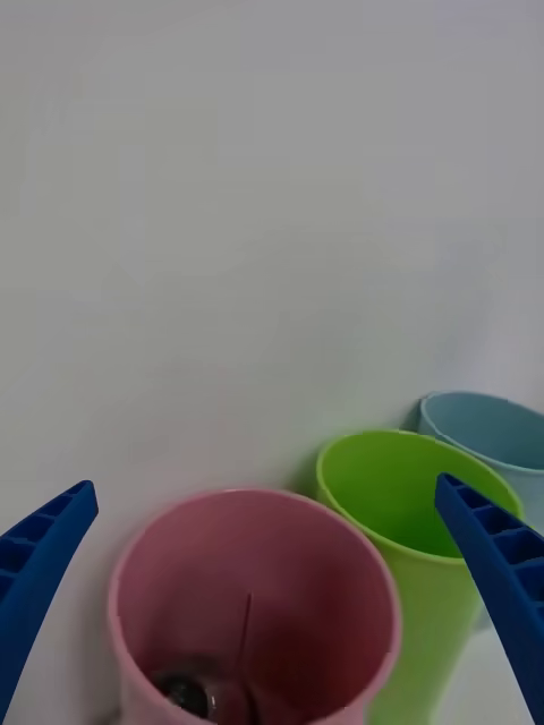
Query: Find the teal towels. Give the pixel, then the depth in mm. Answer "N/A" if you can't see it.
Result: N/A
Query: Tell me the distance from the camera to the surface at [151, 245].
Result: around 243 mm
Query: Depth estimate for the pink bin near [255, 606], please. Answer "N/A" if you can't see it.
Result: around 354 mm
